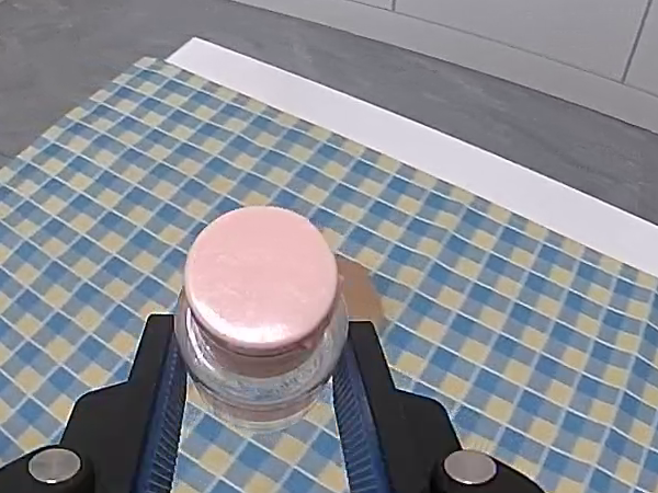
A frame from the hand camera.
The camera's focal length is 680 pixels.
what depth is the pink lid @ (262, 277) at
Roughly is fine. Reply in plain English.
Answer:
The range from the camera to the pink lid @ (262, 277) is 9 centimeters.
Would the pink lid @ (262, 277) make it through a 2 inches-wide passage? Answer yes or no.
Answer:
Yes
